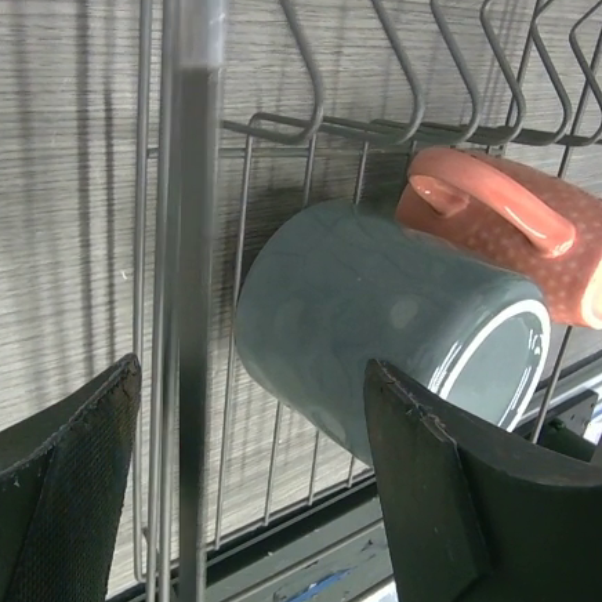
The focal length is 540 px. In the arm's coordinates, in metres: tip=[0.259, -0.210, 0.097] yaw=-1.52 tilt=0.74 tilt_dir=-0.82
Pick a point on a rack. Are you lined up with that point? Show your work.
Rack: at (586, 107)
Where the gripper would land if it went straight down: (136, 271)
Gap right in the picture ≈ 0.317 m
Gap up in the picture ≈ 0.047 m
Picture right, in the arm's axes = (cos(yaw), sin(yaw)) = (cos(-1.52), sin(-1.52)) = (0.051, -0.999)
Picture up, in the arm's axes = (-sin(yaw), cos(yaw)) = (0.999, 0.051)
Move = gap right × picture right + gap up × picture up = 0.317 × (0.051, -0.999) + 0.047 × (0.999, 0.051) = (0.063, -0.314) m
Target = tip + move = (0.259, -0.210) + (0.063, -0.314) = (0.322, -0.524) m
Length of the move = √(0.063² + (-0.314)²) = 0.320 m
Lined up (within 0.02 m)? 0.320 ≥ 0.02, so no
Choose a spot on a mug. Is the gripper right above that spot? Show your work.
Mug: at (348, 287)
Where the gripper would land if it went straight down: (136, 271)
Gap right in the picture ≈ 0.046 m
Gap up in the picture ≈ 0.007 m (as if seen from straight overhead; perspective puts the point's pixel below the landing spot)
Picture right, in the arm's axes = (cos(yaw), sin(yaw)) = (cos(-1.52), sin(-1.52)) = (0.051, -0.999)
Picture up, in the arm's axes = (-sin(yaw), cos(yaw)) = (0.999, 0.051)
Move = gap right × picture right + gap up × picture up = 0.046 × (0.051, -0.999) + 0.007 × (0.999, 0.051) = (0.009, -0.046) m
Target = tip + move = (0.259, -0.210) + (0.009, -0.046) = (0.268, -0.256) m
Length of the move = √(0.009² + (-0.046)²) = 0.047 m
Lined up (within 0.02 m)? 0.047 ≥ 0.02, so no
